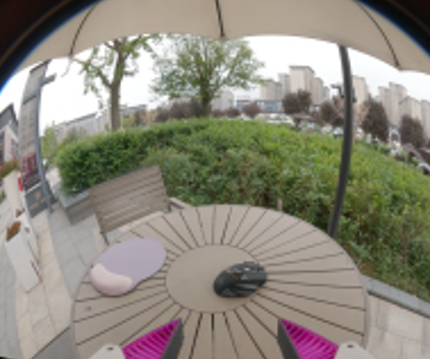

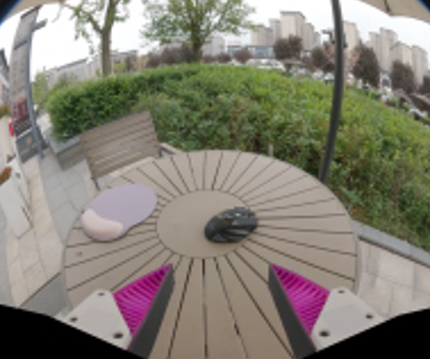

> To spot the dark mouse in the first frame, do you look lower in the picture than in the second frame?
yes
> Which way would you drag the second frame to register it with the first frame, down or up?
down
